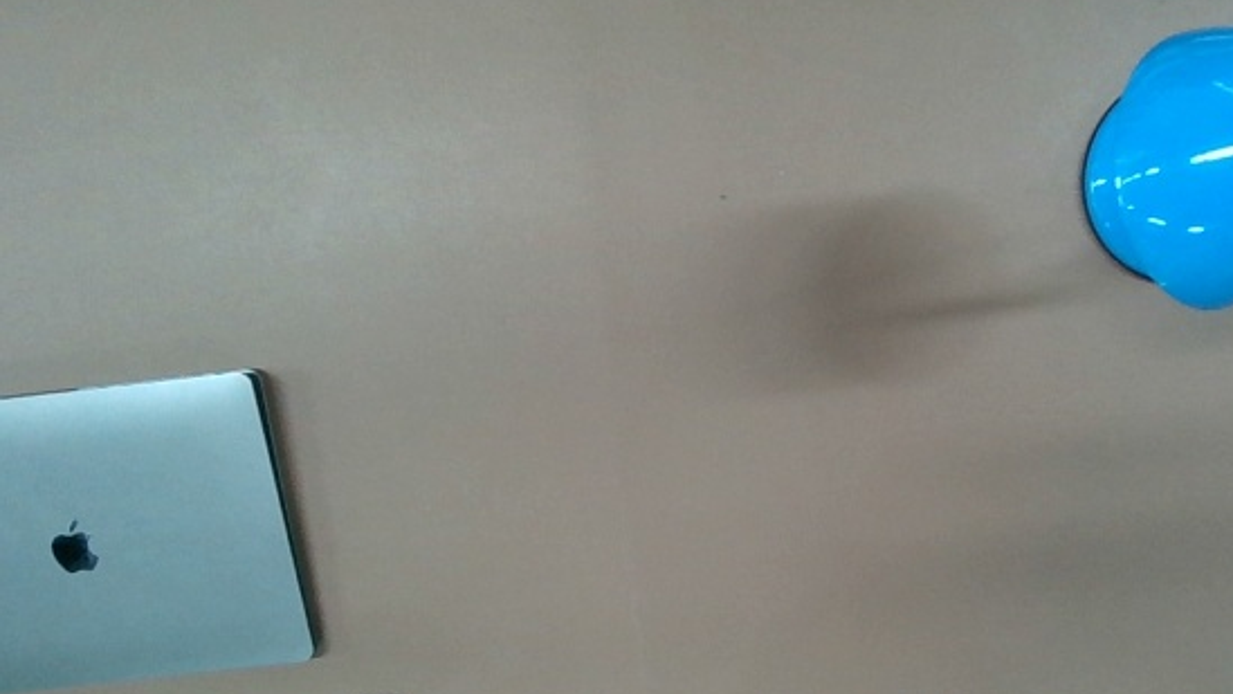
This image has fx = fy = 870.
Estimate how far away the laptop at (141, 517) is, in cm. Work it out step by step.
Real size ≈ 20.9 cm
Edges: (127, 387), (158, 675)
Apparent size = √((158 - 127)² + (675 - 387)²) = 290 px
Depth = focal length × real size / apparent size = 870 × 20.9 / 290 = 62.7 cm
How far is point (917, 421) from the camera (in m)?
0.600
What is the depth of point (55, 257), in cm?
58.0
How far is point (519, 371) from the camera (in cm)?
59.4
